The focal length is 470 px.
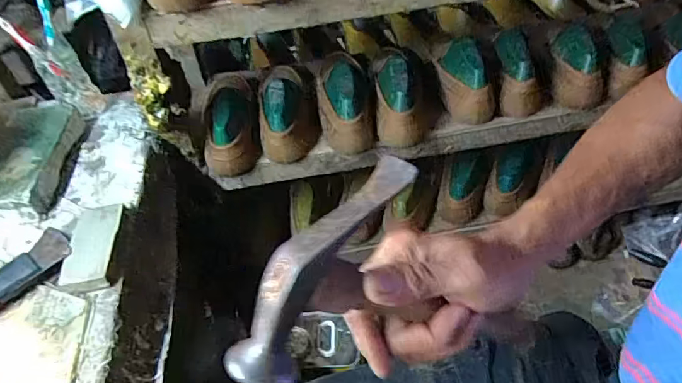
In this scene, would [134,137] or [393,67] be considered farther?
[393,67]

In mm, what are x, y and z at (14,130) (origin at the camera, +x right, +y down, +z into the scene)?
(-426, -80, 620)

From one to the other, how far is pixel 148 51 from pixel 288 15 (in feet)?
0.597

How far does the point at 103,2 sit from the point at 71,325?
0.345m

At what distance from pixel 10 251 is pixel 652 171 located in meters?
0.638

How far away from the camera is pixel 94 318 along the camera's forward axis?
18.27 inches

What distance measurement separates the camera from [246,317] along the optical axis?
38.82 inches

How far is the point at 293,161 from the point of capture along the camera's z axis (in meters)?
0.745

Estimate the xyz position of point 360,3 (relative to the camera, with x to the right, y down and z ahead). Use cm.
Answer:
(2.5, -23.5, 59.1)

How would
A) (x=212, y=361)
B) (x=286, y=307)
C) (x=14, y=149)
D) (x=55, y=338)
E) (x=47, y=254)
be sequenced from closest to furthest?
(x=286, y=307) → (x=55, y=338) → (x=47, y=254) → (x=14, y=149) → (x=212, y=361)

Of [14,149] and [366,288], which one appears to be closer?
[366,288]

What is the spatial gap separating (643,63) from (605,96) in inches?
2.70

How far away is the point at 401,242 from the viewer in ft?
0.984

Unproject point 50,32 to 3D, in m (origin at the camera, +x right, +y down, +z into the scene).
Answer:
(-0.368, -0.202, 0.601)

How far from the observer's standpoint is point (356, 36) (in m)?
1.182

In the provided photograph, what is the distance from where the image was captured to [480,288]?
0.902ft

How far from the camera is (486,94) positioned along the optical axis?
0.714 metres

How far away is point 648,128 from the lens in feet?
1.168

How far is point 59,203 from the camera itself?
579 mm

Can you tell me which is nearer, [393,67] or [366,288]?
[366,288]

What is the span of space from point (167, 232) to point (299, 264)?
431 mm

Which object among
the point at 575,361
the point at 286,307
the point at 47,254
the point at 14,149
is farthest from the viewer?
the point at 14,149

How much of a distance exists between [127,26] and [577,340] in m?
0.573
